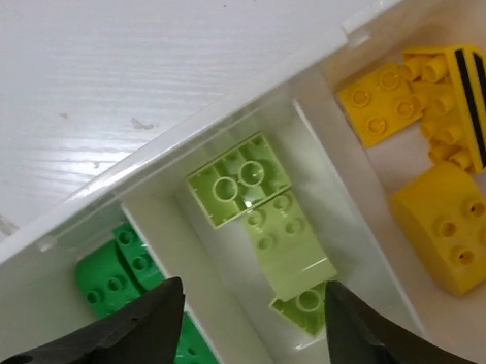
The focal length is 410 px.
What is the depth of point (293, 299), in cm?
21.9
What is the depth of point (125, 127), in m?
0.237
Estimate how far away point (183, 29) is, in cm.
22.3
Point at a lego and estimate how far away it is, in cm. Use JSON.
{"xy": [443, 213], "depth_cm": 18.5}
